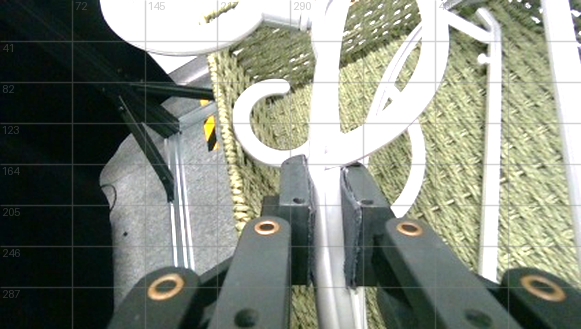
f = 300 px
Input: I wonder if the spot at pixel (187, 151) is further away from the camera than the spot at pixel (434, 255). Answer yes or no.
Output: yes
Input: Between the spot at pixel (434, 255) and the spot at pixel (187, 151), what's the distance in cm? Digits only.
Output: 125.5
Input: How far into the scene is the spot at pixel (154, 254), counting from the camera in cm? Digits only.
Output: 105.5
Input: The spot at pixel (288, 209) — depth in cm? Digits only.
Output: 7.9
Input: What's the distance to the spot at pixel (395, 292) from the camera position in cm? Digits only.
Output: 6.9
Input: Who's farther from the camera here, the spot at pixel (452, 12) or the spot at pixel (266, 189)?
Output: spot at pixel (452, 12)
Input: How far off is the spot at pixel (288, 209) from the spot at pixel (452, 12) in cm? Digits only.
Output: 30.6
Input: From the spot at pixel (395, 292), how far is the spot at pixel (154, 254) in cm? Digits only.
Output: 114.8
